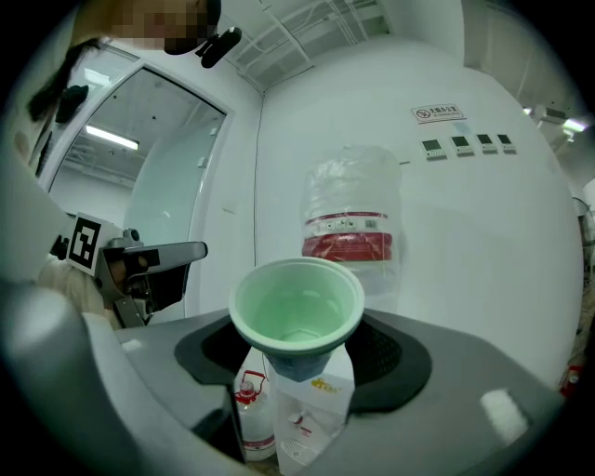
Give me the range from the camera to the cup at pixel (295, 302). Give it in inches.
about 4.3 in

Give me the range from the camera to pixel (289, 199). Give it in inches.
about 29.1 in

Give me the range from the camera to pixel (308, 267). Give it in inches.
about 4.1 in

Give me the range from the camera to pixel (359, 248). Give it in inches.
about 10.6 in

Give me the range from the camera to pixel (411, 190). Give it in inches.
about 16.7 in

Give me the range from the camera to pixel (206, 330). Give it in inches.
about 2.4 in

